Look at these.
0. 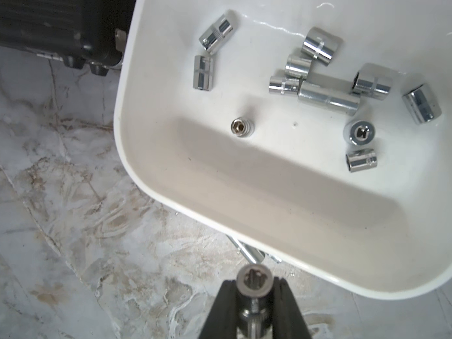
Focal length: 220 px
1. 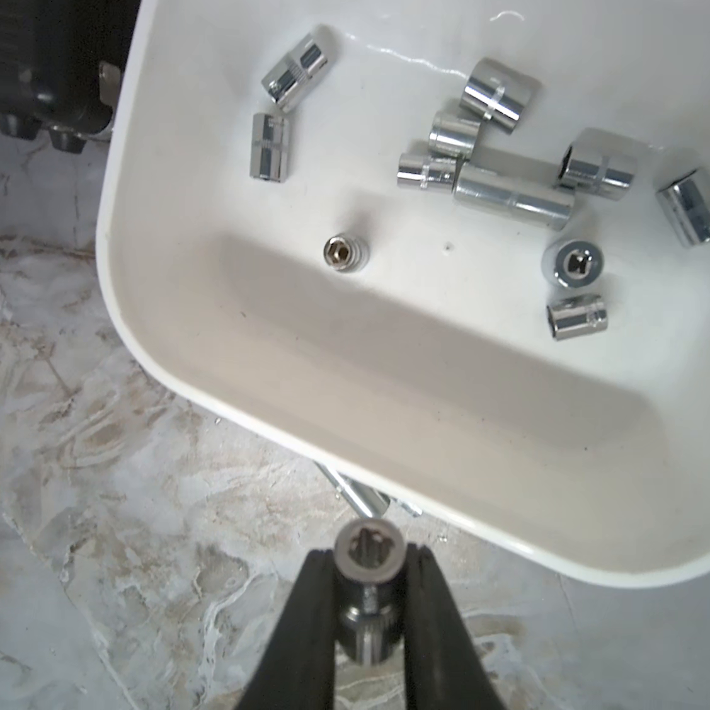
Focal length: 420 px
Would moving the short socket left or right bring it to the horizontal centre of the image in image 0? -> left
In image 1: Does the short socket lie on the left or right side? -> right
